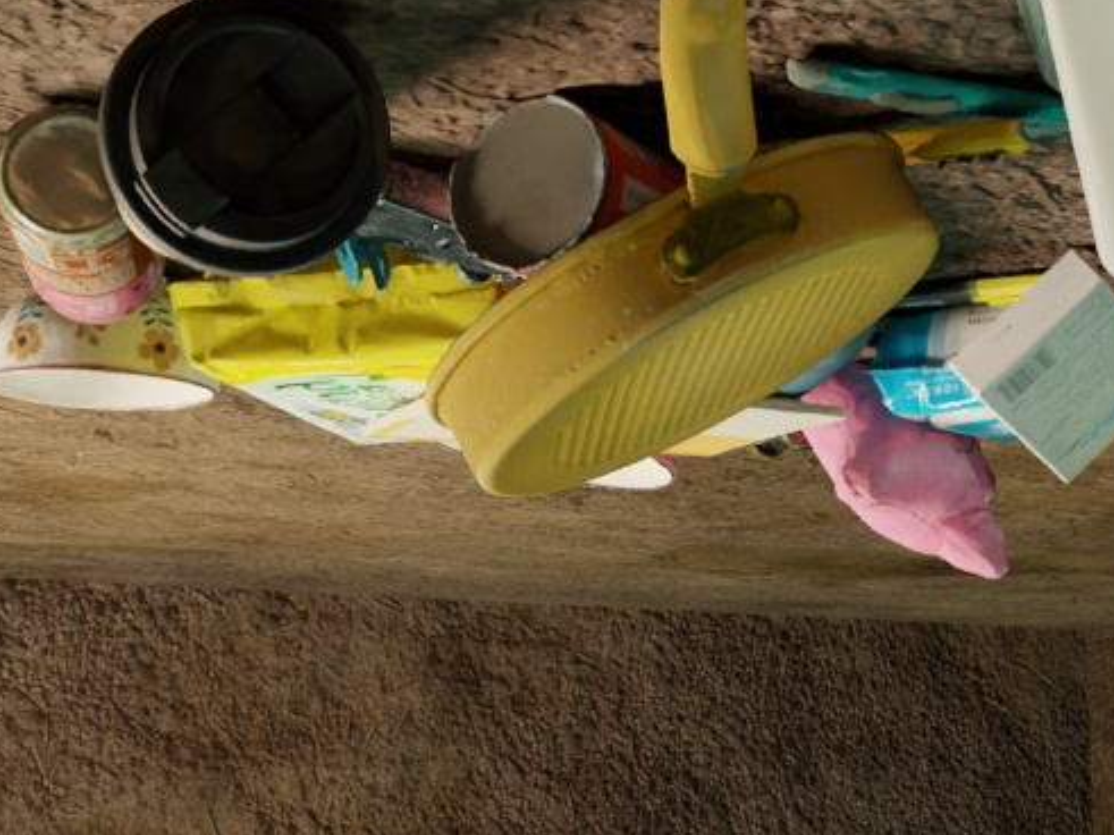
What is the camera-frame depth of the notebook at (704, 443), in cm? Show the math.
Edge pixels: (369, 422), (824, 425)
Actual size parallel to the image plane ≈ 23.3 cm
Size in the image = √((824 - 369)² + (425 - 422)²) = 455 px
Focal length ≈ 2080 px
Depth = focal length × actual size / size in the image = 2080 × 23.3 / 455 = 106.5 cm
